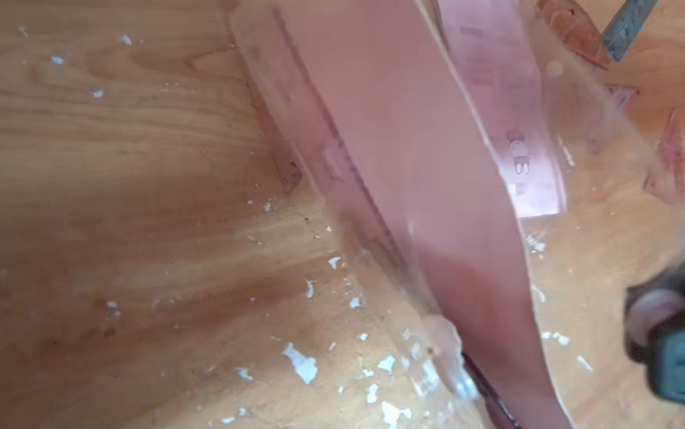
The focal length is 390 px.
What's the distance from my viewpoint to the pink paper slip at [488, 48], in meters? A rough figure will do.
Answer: 0.28 m.
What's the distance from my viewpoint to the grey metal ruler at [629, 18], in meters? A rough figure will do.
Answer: 0.38 m.
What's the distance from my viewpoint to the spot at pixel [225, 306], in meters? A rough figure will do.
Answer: 0.19 m.
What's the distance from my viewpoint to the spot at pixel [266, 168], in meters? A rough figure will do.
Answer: 0.21 m.
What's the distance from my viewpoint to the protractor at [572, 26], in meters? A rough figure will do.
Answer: 0.34 m.
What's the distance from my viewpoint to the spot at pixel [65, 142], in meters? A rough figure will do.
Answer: 0.19 m.
